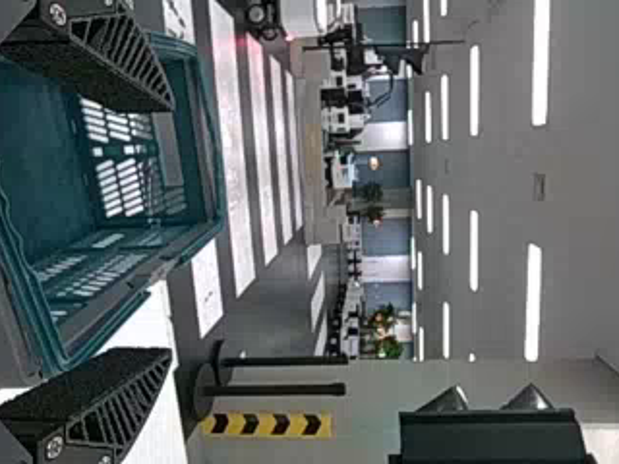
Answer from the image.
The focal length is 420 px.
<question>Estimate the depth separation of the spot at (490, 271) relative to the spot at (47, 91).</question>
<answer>Depth difference is 5.14m.</answer>
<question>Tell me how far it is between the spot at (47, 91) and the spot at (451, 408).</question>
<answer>I'd say 1.90m.</answer>
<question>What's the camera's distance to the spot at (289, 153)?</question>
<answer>The spot at (289, 153) sits about 5.75m away.</answer>
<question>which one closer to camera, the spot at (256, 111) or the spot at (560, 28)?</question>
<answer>Should be the spot at (560, 28).</answer>
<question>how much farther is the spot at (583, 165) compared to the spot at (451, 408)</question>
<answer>I'd say 1.25m.</answer>
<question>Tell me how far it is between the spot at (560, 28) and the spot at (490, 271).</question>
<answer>About 3.19m, straight-line.</answer>
